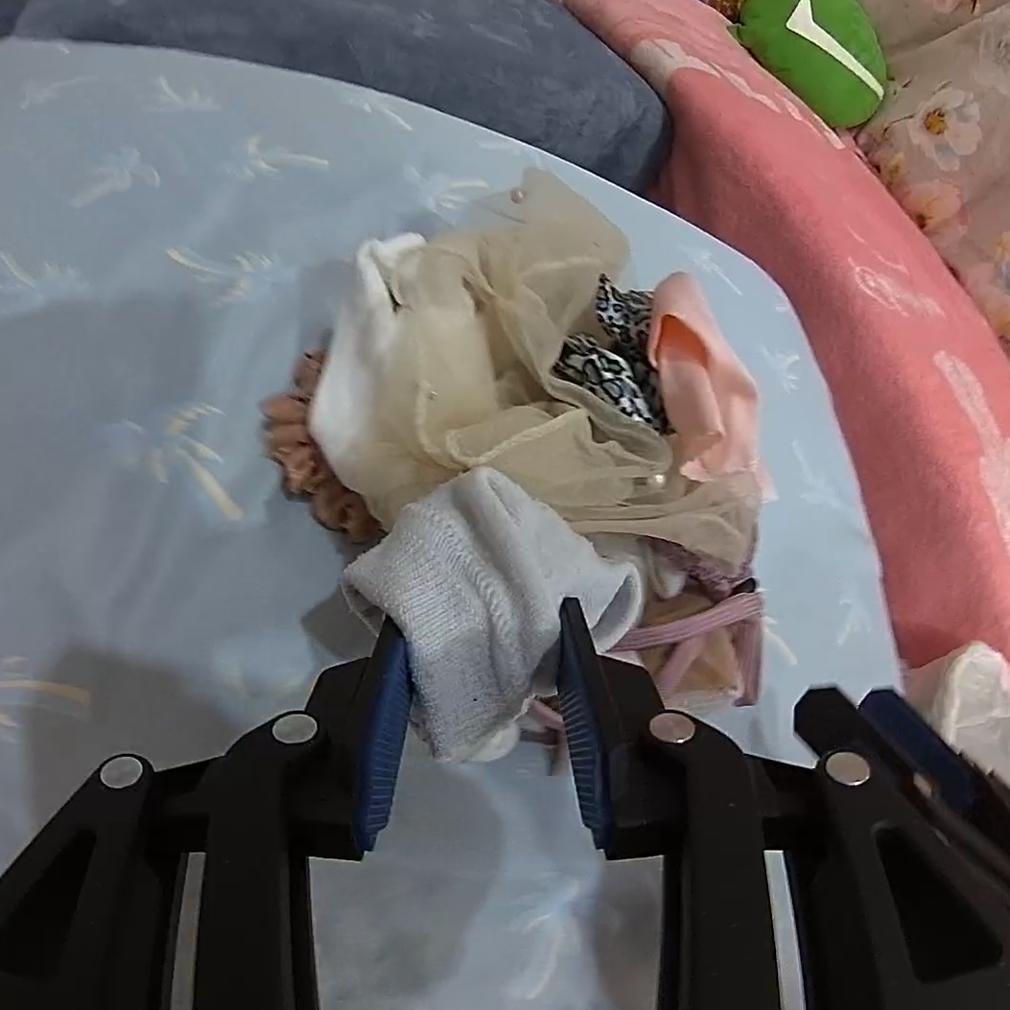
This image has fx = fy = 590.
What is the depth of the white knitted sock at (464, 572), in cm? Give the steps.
Physical size ≈ 4.7 cm
Edge pixels: (410, 505), (552, 681)
Size in the image = √((552 − 410)² + (681 − 505)²) = 226 px
Depth = focal length × physical size ÷ size in the image = 590 × 4.7 ÷ 226 = 12.3 cm
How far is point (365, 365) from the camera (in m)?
0.17
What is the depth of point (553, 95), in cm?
52.1
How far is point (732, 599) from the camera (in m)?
0.17
